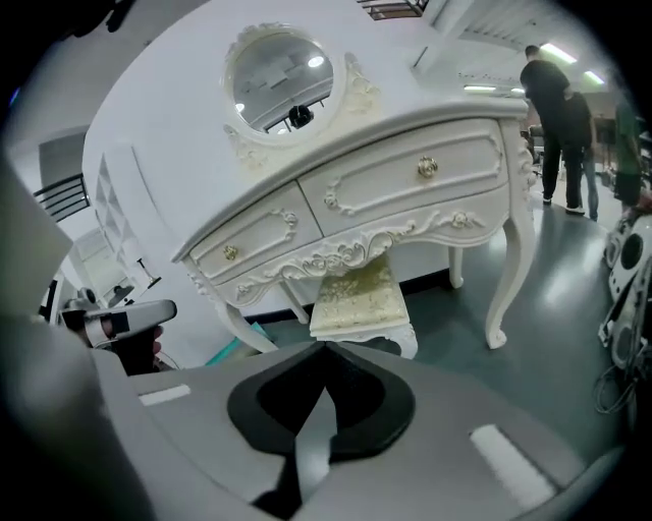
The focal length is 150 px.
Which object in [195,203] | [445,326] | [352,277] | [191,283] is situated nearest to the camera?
[352,277]

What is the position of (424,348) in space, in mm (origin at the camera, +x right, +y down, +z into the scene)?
(420, 359, 547)

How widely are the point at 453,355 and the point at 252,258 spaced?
78.8cm

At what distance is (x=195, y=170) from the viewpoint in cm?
60.0

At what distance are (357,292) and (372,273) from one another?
0.243 feet

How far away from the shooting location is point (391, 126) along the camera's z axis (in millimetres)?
163

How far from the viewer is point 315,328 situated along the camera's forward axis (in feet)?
1.26

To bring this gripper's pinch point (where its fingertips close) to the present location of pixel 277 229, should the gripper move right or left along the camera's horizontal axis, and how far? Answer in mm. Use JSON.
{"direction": "left", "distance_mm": 90}

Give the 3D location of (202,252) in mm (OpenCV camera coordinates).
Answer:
(-310, -30, 324)

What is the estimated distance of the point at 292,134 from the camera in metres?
0.48

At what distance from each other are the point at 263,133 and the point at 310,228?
1.797ft

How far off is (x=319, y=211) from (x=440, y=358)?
2.305 ft

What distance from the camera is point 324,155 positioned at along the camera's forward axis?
0.21m

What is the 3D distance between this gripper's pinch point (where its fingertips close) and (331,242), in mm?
211

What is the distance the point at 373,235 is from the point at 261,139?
617 millimetres

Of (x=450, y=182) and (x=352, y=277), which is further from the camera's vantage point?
(x=352, y=277)

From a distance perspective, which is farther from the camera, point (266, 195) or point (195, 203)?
point (195, 203)

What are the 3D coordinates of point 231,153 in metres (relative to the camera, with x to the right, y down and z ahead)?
(-0.425, -0.504, 0.540)

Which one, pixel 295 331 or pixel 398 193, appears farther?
pixel 295 331

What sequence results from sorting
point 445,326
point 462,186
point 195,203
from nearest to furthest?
point 462,186
point 445,326
point 195,203

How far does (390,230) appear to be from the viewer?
10.09 inches

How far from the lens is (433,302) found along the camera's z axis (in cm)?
69.7

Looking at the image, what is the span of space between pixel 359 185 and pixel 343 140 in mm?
74

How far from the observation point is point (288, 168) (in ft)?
0.72

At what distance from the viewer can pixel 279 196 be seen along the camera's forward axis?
263 mm

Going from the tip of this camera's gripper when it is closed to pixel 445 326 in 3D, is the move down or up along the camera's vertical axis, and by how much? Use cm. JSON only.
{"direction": "down", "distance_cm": 22.7}

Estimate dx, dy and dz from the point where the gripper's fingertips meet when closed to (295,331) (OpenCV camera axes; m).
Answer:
(-0.192, 0.386, 0.854)
